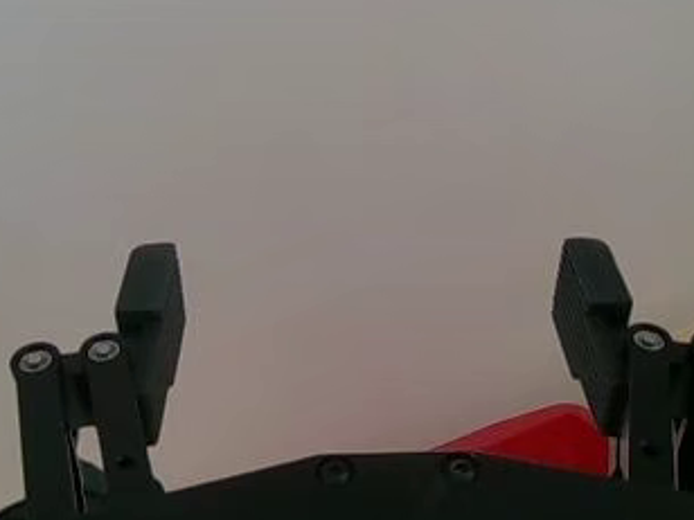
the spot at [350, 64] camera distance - 48.5 centimetres
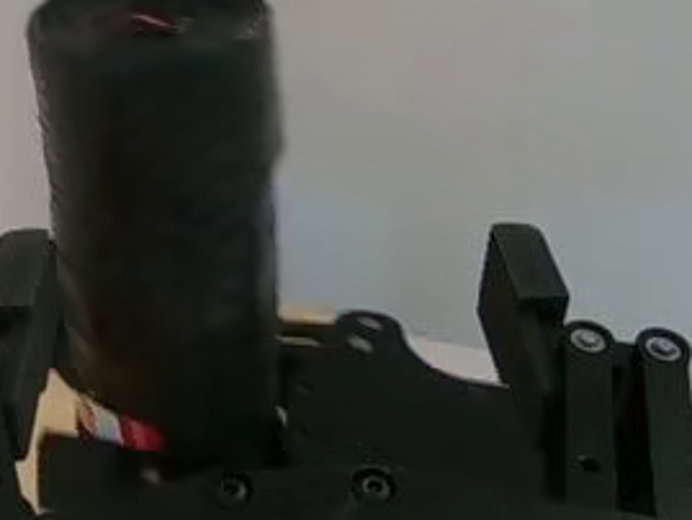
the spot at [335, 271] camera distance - 78.5 centimetres
